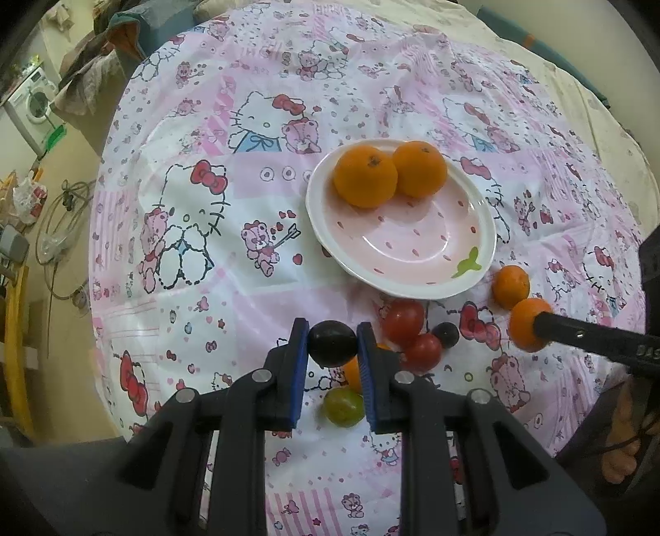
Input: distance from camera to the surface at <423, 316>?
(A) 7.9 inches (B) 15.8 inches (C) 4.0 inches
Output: A
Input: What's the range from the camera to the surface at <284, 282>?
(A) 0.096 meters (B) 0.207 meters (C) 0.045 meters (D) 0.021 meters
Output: B
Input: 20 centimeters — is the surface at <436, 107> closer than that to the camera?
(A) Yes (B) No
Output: B
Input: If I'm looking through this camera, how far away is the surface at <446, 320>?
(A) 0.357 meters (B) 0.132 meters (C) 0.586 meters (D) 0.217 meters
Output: D
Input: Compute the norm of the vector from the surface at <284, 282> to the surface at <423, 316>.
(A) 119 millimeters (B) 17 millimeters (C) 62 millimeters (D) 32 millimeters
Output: A
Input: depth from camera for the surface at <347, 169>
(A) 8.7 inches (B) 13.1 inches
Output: A
